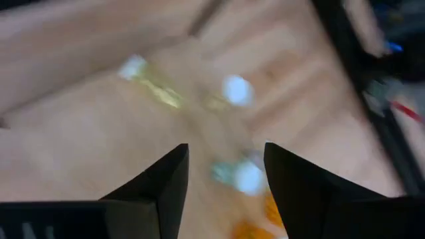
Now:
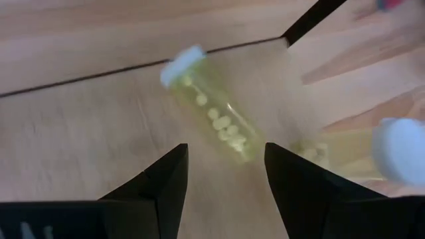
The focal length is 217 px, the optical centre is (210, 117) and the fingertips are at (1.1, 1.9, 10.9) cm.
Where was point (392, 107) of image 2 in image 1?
[277, 63]
